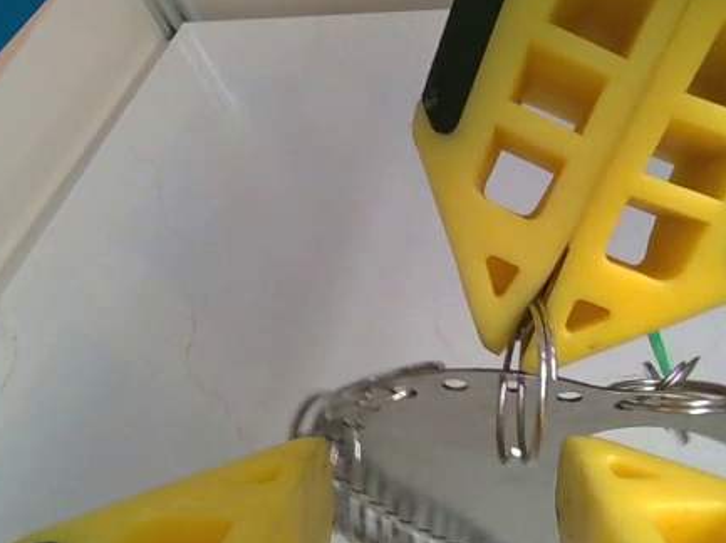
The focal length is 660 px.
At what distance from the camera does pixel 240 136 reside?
70.9cm

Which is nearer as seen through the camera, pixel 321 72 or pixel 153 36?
pixel 321 72

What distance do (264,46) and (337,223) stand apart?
314 mm

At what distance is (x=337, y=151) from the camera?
65.3cm

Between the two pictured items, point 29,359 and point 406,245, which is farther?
point 29,359

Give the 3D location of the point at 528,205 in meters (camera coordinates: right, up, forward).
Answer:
(0.141, 0.056, 0.548)

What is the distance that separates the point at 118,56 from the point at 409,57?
0.384 metres

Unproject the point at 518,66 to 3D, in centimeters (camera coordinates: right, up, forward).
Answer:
(1.9, 2.6, 7.9)

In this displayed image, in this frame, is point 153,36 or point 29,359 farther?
point 153,36

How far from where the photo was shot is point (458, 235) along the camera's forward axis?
9.1 cm

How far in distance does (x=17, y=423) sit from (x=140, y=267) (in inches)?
6.35

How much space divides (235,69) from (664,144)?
2.490 ft

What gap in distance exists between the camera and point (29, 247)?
28.18 inches

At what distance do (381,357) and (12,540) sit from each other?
298 mm

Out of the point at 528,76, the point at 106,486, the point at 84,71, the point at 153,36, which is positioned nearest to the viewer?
the point at 528,76

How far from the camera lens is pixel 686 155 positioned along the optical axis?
84mm

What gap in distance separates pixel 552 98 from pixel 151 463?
50.0 cm

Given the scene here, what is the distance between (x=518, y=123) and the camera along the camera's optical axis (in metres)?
0.082

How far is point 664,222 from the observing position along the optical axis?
0.088 meters

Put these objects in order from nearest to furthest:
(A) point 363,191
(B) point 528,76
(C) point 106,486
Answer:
(B) point 528,76 < (C) point 106,486 < (A) point 363,191

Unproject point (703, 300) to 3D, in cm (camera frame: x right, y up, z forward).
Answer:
(4.5, -0.4, 8.4)

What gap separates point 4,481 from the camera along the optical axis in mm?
554

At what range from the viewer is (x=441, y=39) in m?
0.081
